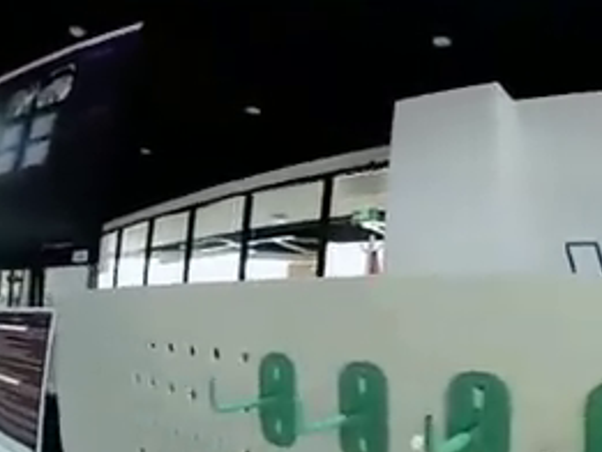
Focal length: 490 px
* **nearer of the surface at (480,418) and the surface at (393,213):** The surface at (480,418)
* **the surface at (231,240) camera distance:** 5.0 m
* **camera proximity the surface at (423,238) vs the surface at (568,448):** The surface at (568,448)
* **the surface at (568,116) camera distance:** 2.5 m
* **the surface at (524,169) depth (from camera):** 2.6 m
* **the surface at (568,448) to the surface at (393,213) straight line:** 2.9 m
* **spatial distance the surface at (568,116) to the surface at (524,169):** 0.4 m
